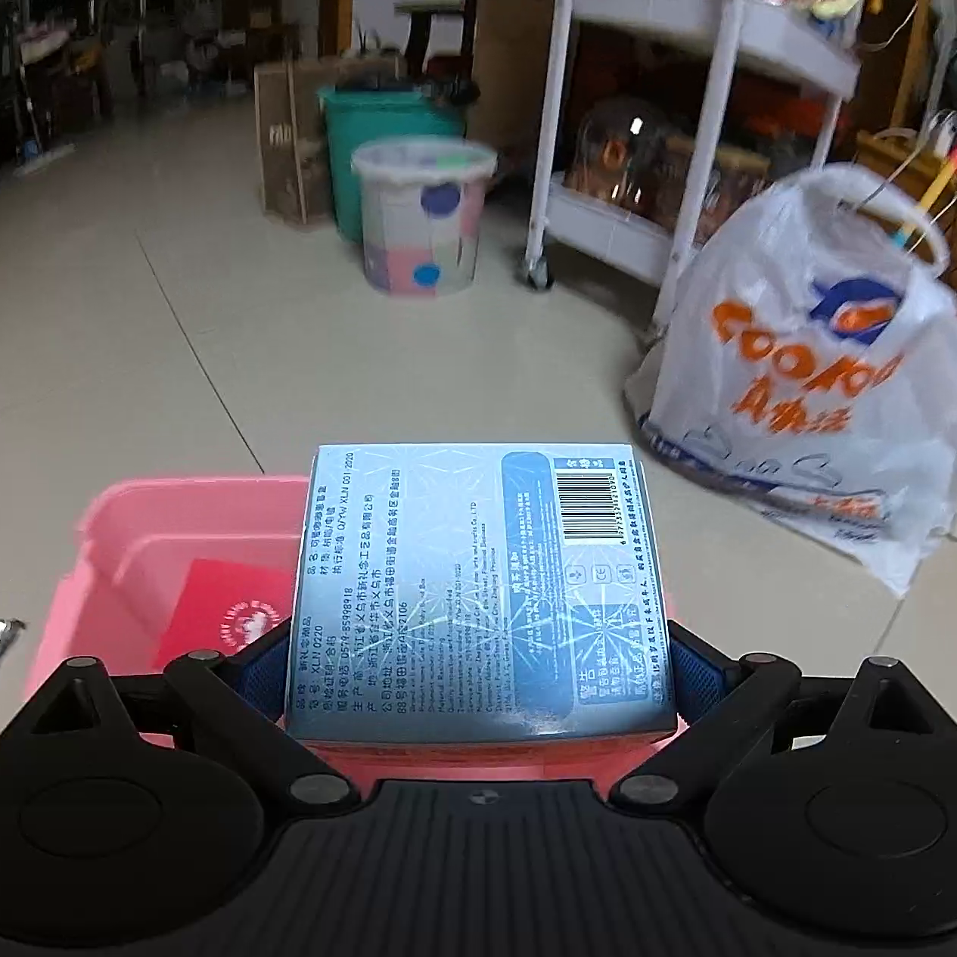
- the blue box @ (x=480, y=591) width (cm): 8.4
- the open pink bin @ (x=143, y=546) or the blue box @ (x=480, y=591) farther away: open pink bin
